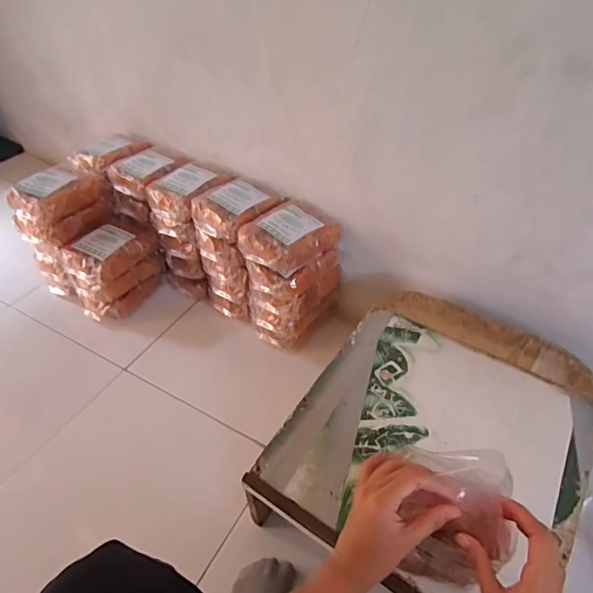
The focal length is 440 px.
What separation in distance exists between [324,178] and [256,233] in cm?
17.4

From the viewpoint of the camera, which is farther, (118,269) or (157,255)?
(157,255)

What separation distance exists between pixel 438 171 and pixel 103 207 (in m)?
0.79

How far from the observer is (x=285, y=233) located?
2.688 ft

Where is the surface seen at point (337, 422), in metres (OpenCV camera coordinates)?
(0.063, 0.194, 0.672)

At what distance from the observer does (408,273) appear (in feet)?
2.80

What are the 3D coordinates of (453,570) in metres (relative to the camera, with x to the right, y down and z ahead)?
(0.163, 0.285, 0.453)

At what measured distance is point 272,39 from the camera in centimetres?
77.0

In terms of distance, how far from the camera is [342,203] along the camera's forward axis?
0.86 meters

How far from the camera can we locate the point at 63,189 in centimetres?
96.0

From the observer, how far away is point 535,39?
1.704 feet

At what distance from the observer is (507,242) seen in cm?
68.9

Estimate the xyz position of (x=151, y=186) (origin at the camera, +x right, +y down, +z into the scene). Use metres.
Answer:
(-0.321, -0.245, 0.972)

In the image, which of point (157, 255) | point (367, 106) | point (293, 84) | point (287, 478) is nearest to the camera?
point (287, 478)

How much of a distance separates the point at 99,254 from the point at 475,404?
807 millimetres

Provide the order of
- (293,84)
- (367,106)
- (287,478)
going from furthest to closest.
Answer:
(293,84)
(367,106)
(287,478)

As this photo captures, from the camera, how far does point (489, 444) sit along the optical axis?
2.048 ft

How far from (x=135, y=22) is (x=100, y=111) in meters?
0.32

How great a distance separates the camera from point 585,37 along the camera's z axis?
48.8cm

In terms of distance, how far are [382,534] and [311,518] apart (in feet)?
0.76

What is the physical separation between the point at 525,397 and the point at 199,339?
0.69 metres

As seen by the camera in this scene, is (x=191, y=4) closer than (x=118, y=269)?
Yes

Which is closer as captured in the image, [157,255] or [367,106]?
[367,106]
